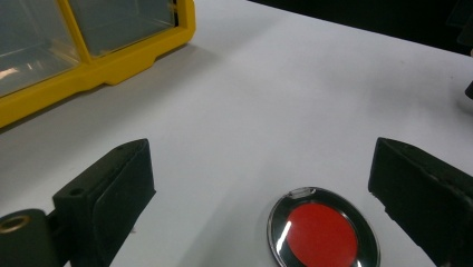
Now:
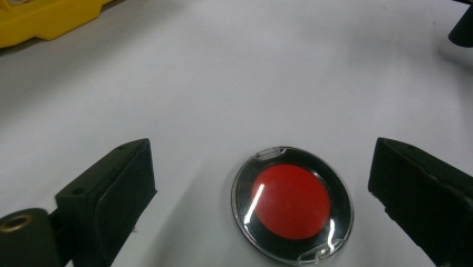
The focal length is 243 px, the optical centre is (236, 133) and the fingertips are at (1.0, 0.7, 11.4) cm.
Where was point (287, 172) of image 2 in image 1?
[317, 211]
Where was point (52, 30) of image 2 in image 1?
[117, 77]
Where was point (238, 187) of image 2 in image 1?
[273, 221]
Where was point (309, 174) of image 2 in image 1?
[338, 214]
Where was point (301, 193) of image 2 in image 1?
[331, 231]
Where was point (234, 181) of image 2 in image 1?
[270, 216]
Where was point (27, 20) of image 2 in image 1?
[101, 70]
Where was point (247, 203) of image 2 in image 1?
[281, 235]
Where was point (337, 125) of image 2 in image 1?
[362, 170]
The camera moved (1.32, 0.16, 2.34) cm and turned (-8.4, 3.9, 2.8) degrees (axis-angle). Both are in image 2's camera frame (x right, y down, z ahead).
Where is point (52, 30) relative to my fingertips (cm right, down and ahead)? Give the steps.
In image 1: (117, 77)
Lens distortion: small
Corrected for the turn = (117, 77) rotated by (8.4, -3.9, -2.8) degrees = (86, 42)
Disparity in x = 86 - 52 = 34 px
Pixels from centre = 86 - 236 = -150 px
Depth = (focal length * move right - pixels from centre * move ahead) / disparity = (243 * 1.32 - (-150) * 2.34) / 34 = (320.76 - (-351)) / 34 = 671.76 / 34 = 19.8 cm
Right of the camera ~ -15.2 cm
Down from the camera ~ -8.5 cm
From the fingertips = (right, down, depth) - fingertips = (-15.2, -8.5, 19.8) - (1.0, 0.7, 11.4) = (-16.2, -9.2, 8.4) cm
Would the fingertips close on that exact spot? no
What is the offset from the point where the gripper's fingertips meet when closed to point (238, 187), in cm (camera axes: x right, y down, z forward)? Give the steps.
In image 1: (273, 221)
Lens distortion: small
Corrected for the turn = (273, 221) rotated by (8.4, -3.9, -2.8) degrees = (258, 181)
Disparity in x = 258 - 238 = 20 px
Pixels from centre = 258 - 236 = 22 px
Depth = (focal length * move right - pixels from centre * move ahead) / disparity = (243 * 1.32 - 22 * 2.34) / 20 = (320.76 - 51.48) / 20 = 269.28 / 20 = 13.5 cm
Right of the camera = (x - centre x) * depth / focal length = (238 - 236) * 13.5 / 243 = 0.1 cm
Down from the camera = (y - centre y) * depth / focal length = (187 - 133) * 13.5 / 243 = 3.0 cm
From the fingertips = (right, down, depth) - fingertips = (0.1, 3.0, 13.5) - (1.0, 0.7, 11.4) = (-0.9, 2.3, 2.1) cm
Would the fingertips close on that exact spot? no
